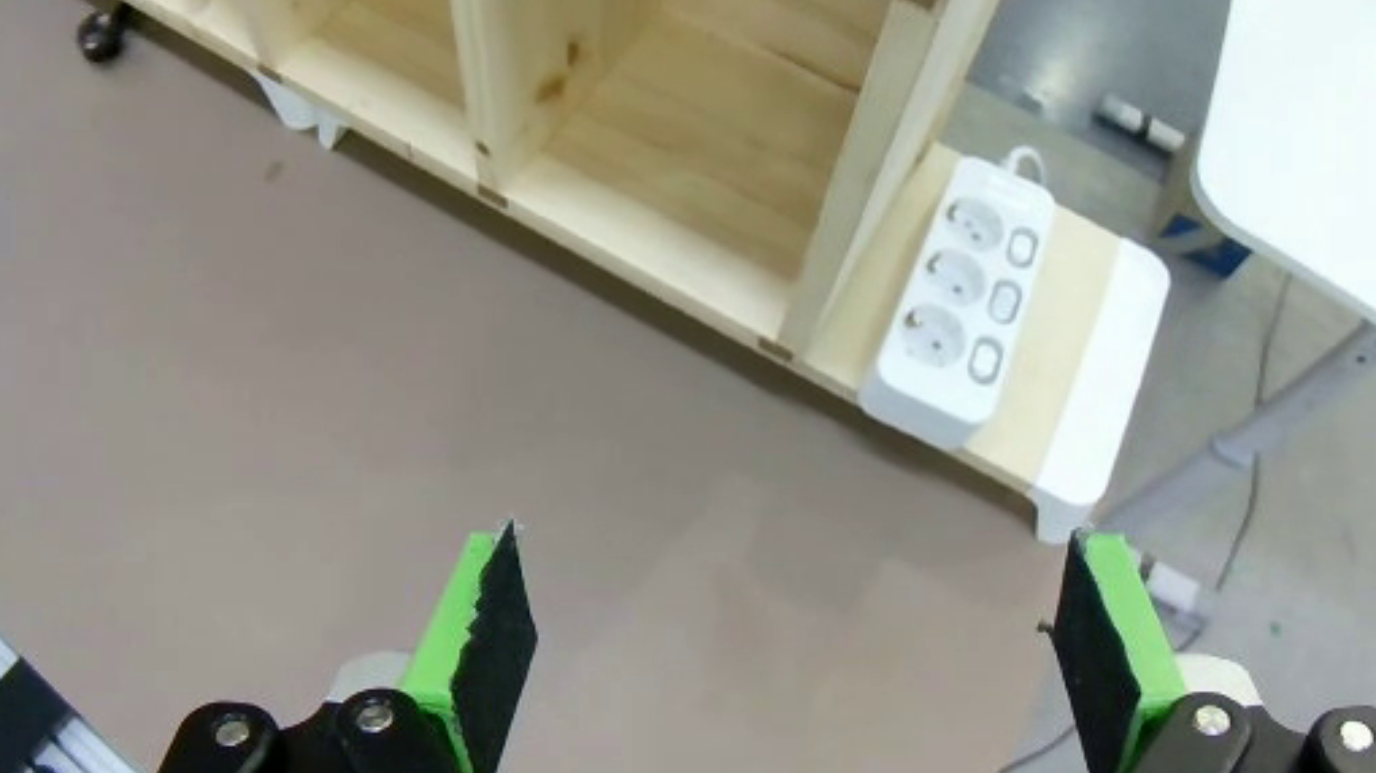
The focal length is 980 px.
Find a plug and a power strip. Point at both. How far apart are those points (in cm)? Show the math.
Plug: pixel (95, 33), depth ≈ 63.4 cm
Power strip: pixel (961, 295), depth ≈ 54.3 cm
Difference across the image ≈ 66.9 cm
Depth difference = 63.4 − 54.3 = 9.1 cm
Total distance = √(difference across the image² + depth difference²) = √(66.9² + 9.1²) = 67.5 cm
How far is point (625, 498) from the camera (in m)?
0.549
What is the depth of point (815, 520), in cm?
55.8
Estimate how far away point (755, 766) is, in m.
0.481
